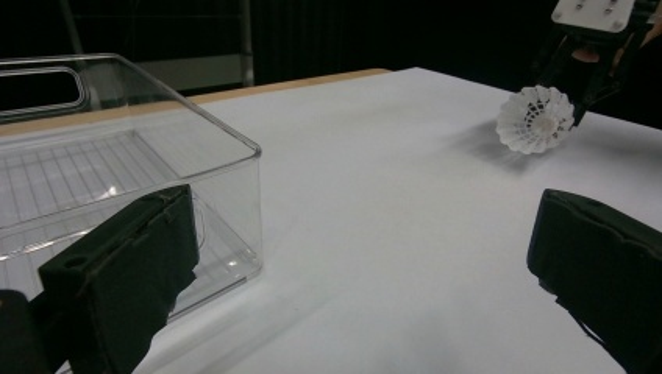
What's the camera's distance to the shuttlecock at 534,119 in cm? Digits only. 34
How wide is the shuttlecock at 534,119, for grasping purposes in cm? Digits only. 7
